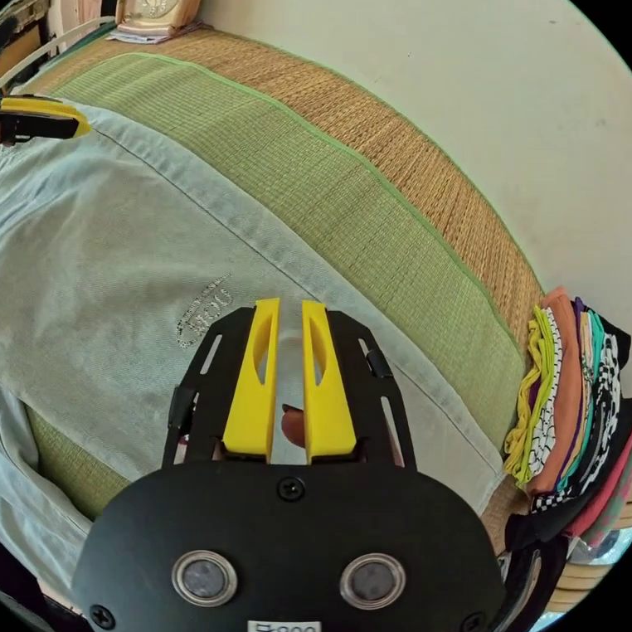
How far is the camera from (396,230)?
240mm

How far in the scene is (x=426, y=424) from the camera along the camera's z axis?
20.4 centimetres

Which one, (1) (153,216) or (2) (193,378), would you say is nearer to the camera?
(2) (193,378)

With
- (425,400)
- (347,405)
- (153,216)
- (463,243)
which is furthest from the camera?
(463,243)

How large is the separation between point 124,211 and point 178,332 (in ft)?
0.397

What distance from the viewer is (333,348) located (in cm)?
9.1

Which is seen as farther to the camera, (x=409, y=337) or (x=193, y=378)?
(x=409, y=337)

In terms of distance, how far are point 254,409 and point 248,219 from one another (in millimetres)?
163

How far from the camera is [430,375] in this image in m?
0.217

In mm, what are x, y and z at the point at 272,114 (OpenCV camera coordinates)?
(-45, -244, 212)

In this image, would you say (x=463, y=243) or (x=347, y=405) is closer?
(x=347, y=405)

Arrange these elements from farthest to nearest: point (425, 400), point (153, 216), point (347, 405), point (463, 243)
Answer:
1. point (463, 243)
2. point (425, 400)
3. point (153, 216)
4. point (347, 405)

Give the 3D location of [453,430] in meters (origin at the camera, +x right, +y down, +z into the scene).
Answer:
(0.154, 0.125, 0.215)

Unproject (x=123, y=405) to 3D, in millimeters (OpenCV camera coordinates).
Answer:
(-137, 67, 124)

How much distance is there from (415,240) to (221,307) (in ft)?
0.721

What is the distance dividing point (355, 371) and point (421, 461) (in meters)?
0.190

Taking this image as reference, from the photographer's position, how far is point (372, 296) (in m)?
0.213

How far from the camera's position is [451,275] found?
262 mm

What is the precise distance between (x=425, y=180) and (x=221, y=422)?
365mm

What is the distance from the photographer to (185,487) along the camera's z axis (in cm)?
4.0

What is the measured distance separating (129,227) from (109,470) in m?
0.201

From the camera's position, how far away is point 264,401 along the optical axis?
0.227ft

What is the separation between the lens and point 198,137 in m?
0.176
